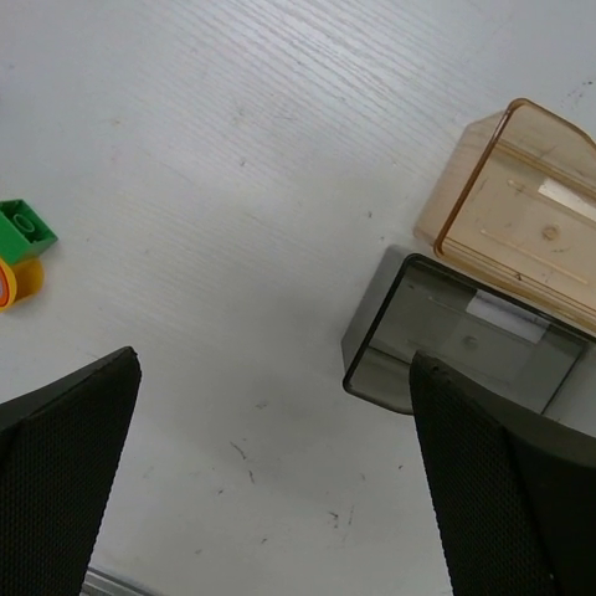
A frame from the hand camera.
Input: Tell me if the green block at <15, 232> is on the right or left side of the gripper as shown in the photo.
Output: Left
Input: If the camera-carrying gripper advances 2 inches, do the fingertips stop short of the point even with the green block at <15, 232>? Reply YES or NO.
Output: YES
